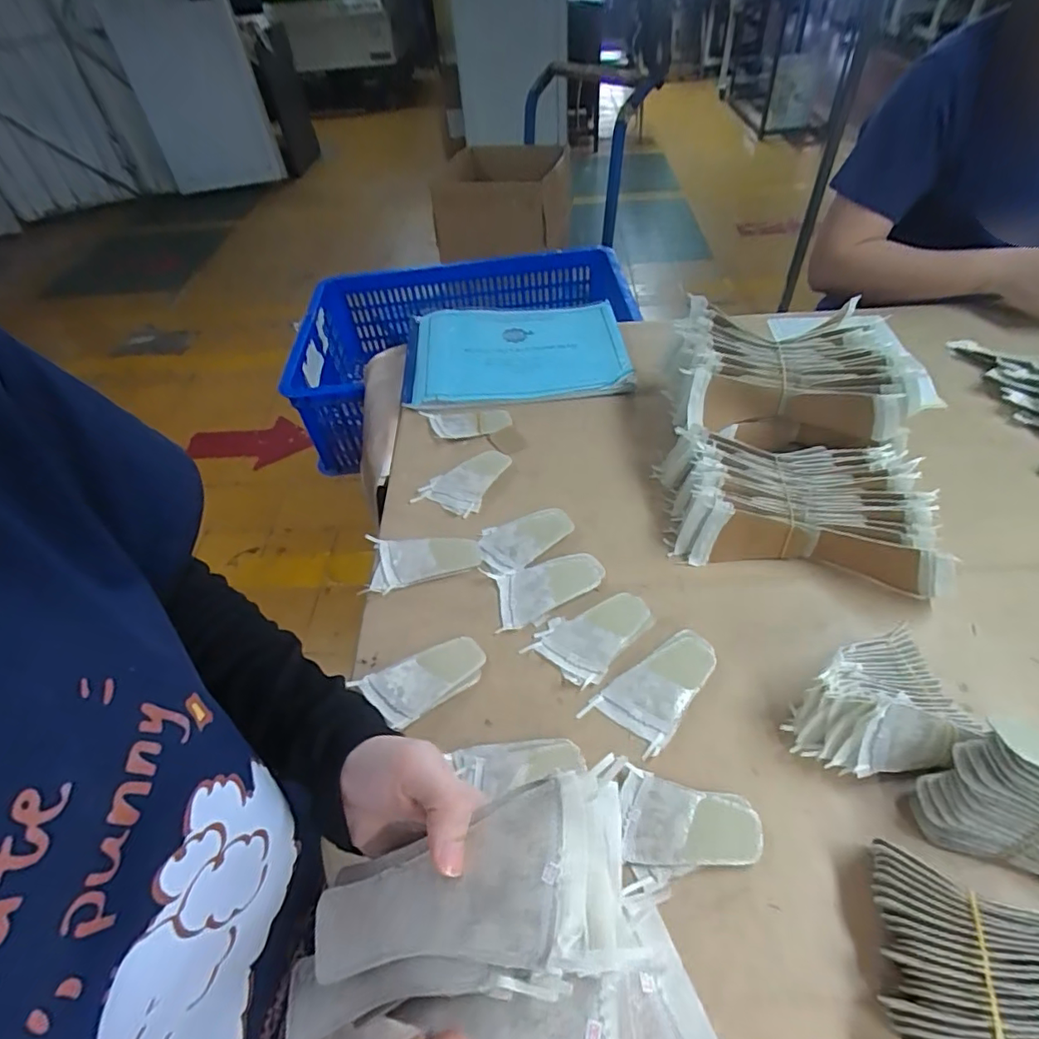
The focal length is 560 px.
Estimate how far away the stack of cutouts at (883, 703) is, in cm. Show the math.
Edge pixels: (790, 751), (919, 648)
True size ~ 11.6 cm
Size in the image = sqrt((919 - 790)**2 + (751 - 648)**2) = 165 px
Depth = focal length * true size / size in the image = 560 * 11.6 / 165 = 39.4 cm
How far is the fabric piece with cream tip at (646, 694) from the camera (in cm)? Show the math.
Edge pixels: (712, 646), (642, 758)
True size ~ 10.5 cm
Size in the image = sqrt((712 - 642)**2 + (758 - 646)**2) = 132 px
Depth = focal length * true size / size in the image = 560 * 10.5 / 132 = 44.5 cm
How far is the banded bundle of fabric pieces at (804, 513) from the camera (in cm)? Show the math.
Edge pixels: (660, 486), (938, 526)
True size ~ 26.9 cm
Size in the image = sqrt((938 - 660)**2 + (526 - 486)**2) = 281 px
Depth = focal length * true size / size in the image = 560 * 26.9 / 281 = 53.6 cm
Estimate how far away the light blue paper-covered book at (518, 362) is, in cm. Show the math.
Edge pixels: (407, 361), (625, 346)
True size ~ 30.1 cm
Size in the image = sqrt((625 - 407)**2 + (361 - 346)**2) = 219 px
Depth = focal length * true size / size in the image = 560 * 30.1 / 219 = 77.0 cm
